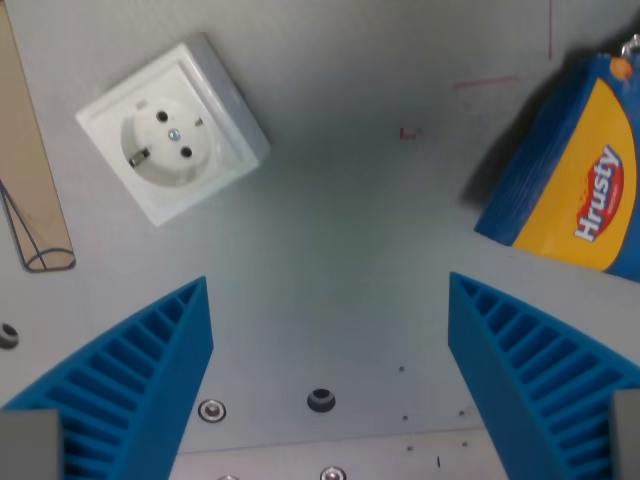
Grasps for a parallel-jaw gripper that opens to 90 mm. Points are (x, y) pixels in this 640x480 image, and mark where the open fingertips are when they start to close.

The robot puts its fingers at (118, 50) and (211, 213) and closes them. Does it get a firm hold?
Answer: Yes

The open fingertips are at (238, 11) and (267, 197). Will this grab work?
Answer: No

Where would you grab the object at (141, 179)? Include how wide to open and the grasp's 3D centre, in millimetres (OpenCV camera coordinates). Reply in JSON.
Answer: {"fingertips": [[114, 55], [244, 195]], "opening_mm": 90, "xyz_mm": [-70, -58, 301]}

